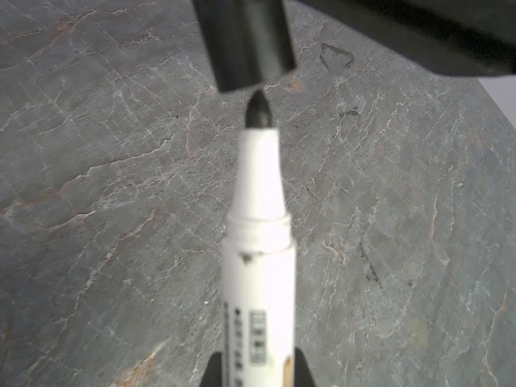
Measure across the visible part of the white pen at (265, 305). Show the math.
Actual size ≈ 1.3 cm
Edges: (222, 305), (295, 305)
Size in the image = 295 − 222 = 73 px
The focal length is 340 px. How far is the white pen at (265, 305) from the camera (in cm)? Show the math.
Distance = focal length × actual size / size in the image = 340 × 1.3 / 73 = 6.1 cm
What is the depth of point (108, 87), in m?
0.223
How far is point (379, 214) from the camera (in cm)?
28.2
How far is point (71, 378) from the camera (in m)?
0.158
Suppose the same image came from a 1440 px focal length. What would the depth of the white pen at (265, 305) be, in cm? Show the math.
Distance = focal length × actual size / size in the image = 1440 × 1.3 / 73 = 25.6 cm
